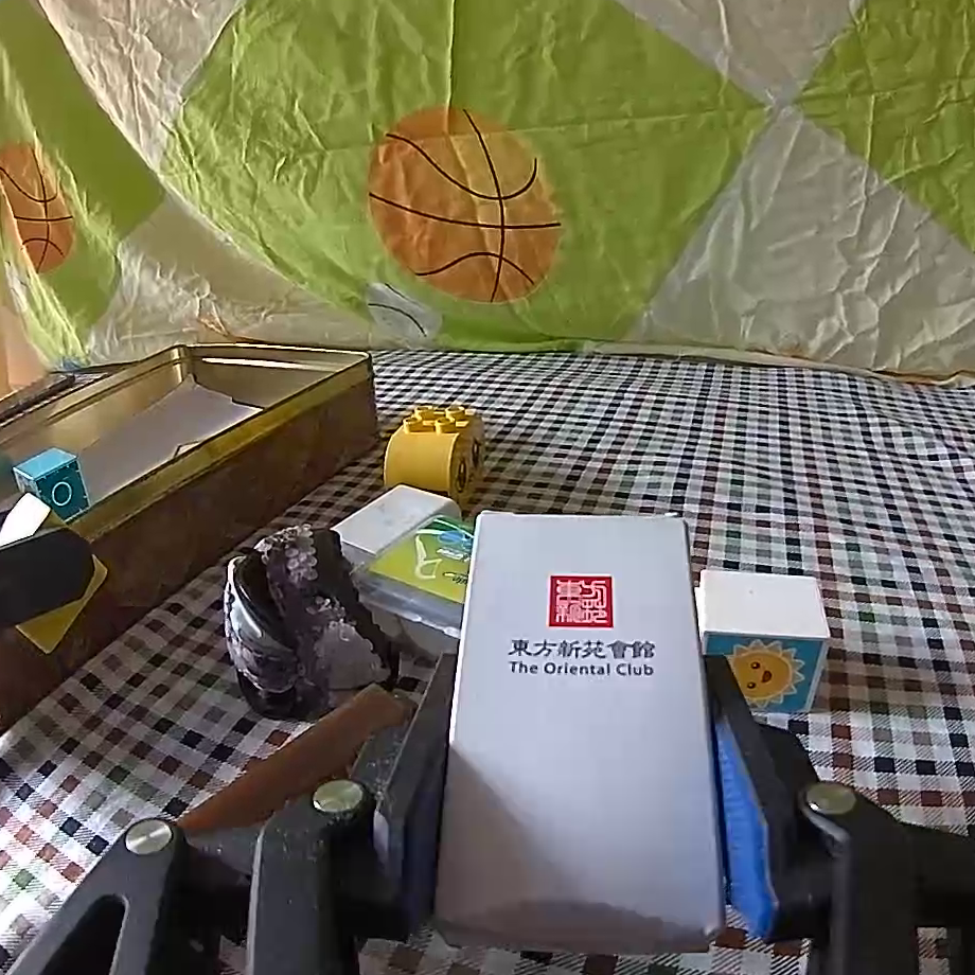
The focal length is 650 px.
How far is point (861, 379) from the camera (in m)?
0.467
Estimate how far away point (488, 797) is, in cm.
8.8
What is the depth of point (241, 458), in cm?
26.6
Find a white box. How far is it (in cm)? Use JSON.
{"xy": [580, 804], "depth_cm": 8.7}
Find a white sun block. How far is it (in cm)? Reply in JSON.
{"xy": [768, 623], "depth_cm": 18.0}
